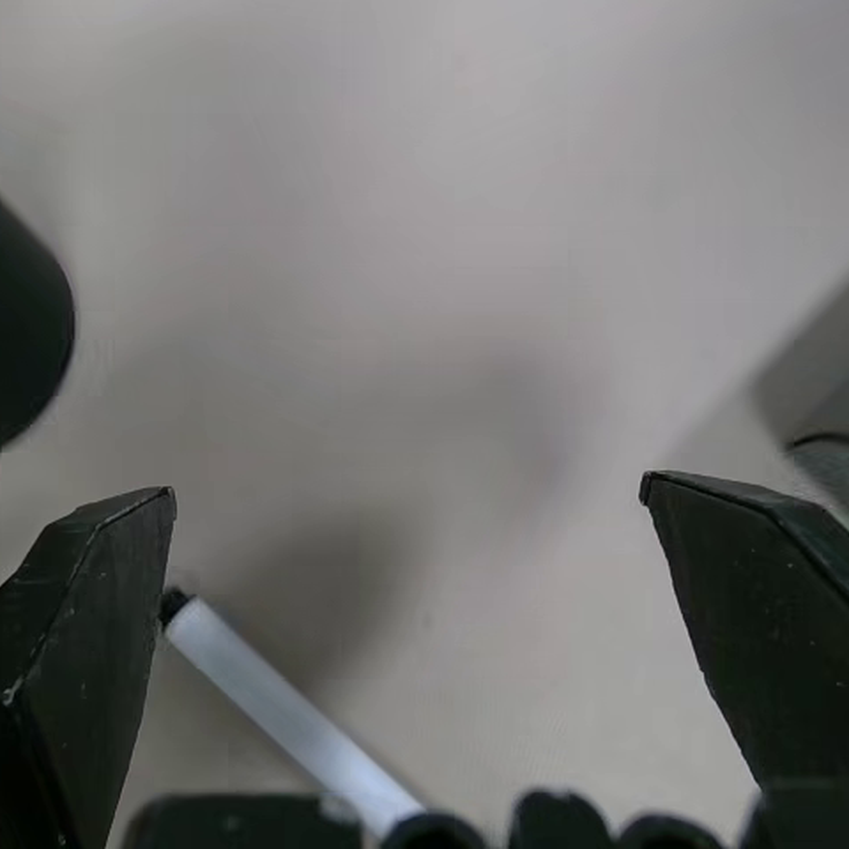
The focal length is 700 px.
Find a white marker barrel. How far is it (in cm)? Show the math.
Pixel: (280, 715)
Opposite edges: (271, 738), (307, 699)
Size in pixels = √((307 - 271)² + (738 - 699)²) = 53 px
Physical size ≈ 1.0 cm
Depth = focal length · physical size / size in pixels = 700 · 1.0 / 53 = 13.2 cm
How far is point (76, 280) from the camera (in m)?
0.162
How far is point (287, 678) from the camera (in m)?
0.139
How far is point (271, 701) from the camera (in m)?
0.138
